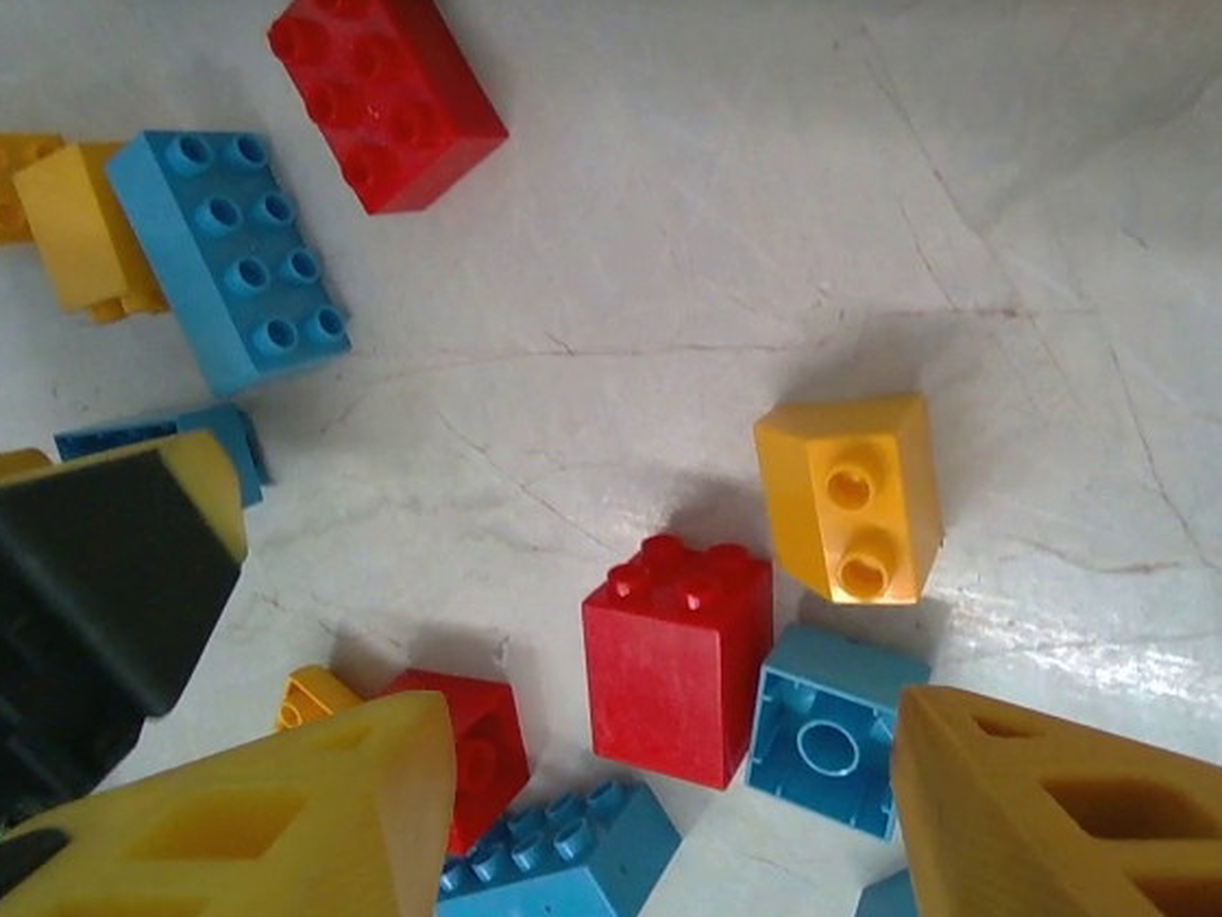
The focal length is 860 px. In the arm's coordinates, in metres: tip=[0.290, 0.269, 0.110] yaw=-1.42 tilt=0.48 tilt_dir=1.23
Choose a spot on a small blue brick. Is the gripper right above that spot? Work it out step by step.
Small blue brick: at (839, 726)
Going straight down, the gripper lands at: (827, 528)
Gap right in the picture ≈ 0.001 m
Gap up in the picture ≈ -0.046 m
Picture right, in the arm's axes = (cos(yaw), sin(yaw)) = (cos(-1.42), sin(-1.42)) = (0.150, -0.989)
Picture up, in the arm's axes = (-sin(yaw), cos(yaw)) = (0.989, 0.150)
Move = gap right × picture right + gap up × picture up = 0.001 × (0.150, -0.989) + (-0.046) × (0.989, 0.150) = (-0.045, -0.008) m
Target = tip + move = (0.290, 0.269) + (-0.045, -0.008) = (0.245, 0.261) m
Distance to move = √((-0.045)² + (-0.008)²) = 0.046 m
Lined up (within 0.02 m)? 0.046 ≥ 0.02, so no
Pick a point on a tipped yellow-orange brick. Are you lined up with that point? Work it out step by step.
Tipped yellow-orange brick: at (852, 502)
Going straight down, the gripper lands at: (827, 528)
Gap right in the picture ≈ 0.004 m
Gap up in the picture ≈ 0.005 m
Picture right, in the arm's axes = (cos(yaw), sin(yaw)) = (cos(-1.42), sin(-1.42)) = (0.150, -0.989)
Picture up, in the arm's axes = (-sin(yaw), cos(yaw)) = (0.989, 0.150)
Move = gap right × picture right + gap up × picture up = 0.004 × (0.150, -0.989) + 0.005 × (0.989, 0.150) = (0.006, -0.003) m
Target = tip + move = (0.290, 0.269) + (0.006, -0.003) = (0.296, 0.266) m
Distance to move = √(0.006² + (-0.003)²) = 0.007 m
Lined up (within 0.02 m)? 0.007 < 0.02, so yes
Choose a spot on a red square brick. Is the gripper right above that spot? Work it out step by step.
Red square brick: at (678, 652)
Going straight down, the gripper lands at: (827, 528)
Gap right in the picture ≈ -0.029 m
Gap up in the picture ≈ -0.031 m
Picture right, in the arm's axes = (cos(yaw), sin(yaw)) = (cos(-1.42), sin(-1.42)) = (0.150, -0.989)
Picture up, in the arm's axes = (-sin(yaw), cos(yaw)) = (0.989, 0.150)
Move = gap right × picture right + gap up × picture up = -0.029 × (0.150, -0.989) + (-0.031) × (0.989, 0.150) = (-0.035, 0.024) m
Target = tip + move = (0.290, 0.269) + (-0.035, 0.024) = (0.255, 0.293) m
Distance to move = √((-0.035)² + 0.024²) = 0.042 m
Lined up (within 0.02 m)? 0.042 ≥ 0.02, so no
